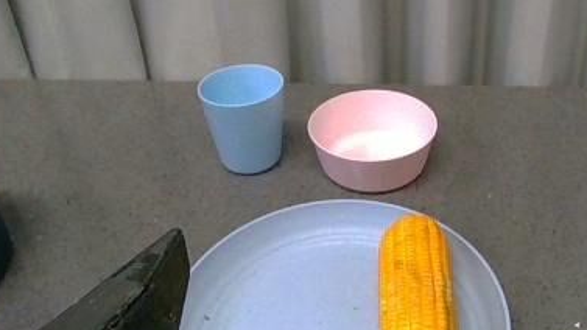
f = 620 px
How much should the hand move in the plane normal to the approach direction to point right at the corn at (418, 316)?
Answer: Move 1 centimeter right and 23 centimeters down.
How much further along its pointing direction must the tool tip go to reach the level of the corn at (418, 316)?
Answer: Around 18 centimeters to go.
